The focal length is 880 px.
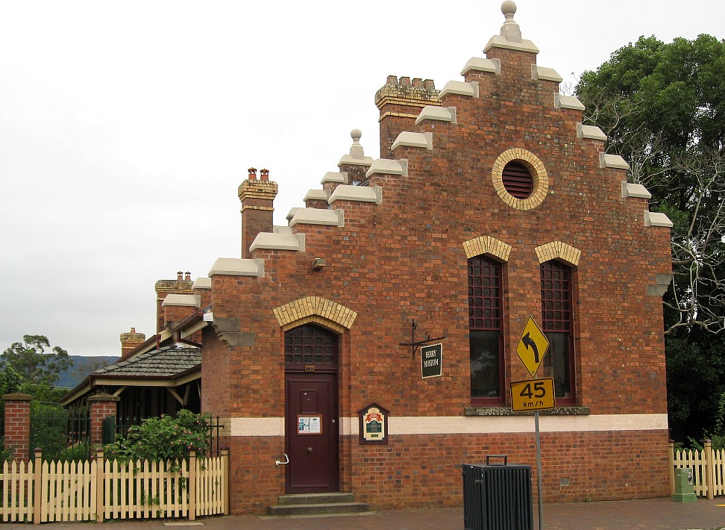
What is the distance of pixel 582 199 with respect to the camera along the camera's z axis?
1845 centimetres

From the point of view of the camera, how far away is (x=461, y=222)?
57.1 ft

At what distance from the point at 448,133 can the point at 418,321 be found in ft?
12.5

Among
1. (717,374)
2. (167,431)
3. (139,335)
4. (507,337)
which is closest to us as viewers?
(167,431)

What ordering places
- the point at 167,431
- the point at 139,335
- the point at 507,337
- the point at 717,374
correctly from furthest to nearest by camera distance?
the point at 139,335
the point at 717,374
the point at 507,337
the point at 167,431

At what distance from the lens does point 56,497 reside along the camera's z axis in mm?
13971

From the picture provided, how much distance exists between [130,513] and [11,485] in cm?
191

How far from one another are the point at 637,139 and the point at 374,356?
45.4ft

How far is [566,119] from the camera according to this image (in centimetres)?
1862

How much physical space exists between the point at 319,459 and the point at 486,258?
17.3ft

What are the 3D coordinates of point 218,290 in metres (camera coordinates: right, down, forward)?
(-2.54, 0.44, 15.47)

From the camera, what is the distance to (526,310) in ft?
58.1

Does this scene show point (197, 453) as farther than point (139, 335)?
No

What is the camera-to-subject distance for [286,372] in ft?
52.8

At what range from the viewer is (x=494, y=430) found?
17080mm

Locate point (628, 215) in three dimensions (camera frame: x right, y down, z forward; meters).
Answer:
(5.72, -1.07, 18.80)

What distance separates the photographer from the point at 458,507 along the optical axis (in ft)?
54.0

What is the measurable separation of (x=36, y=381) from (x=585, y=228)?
57737 mm

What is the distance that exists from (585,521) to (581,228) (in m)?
6.30

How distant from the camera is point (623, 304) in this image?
18.4 m

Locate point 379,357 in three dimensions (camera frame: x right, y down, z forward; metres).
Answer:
(0.31, 1.72, 16.37)

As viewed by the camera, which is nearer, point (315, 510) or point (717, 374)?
point (315, 510)
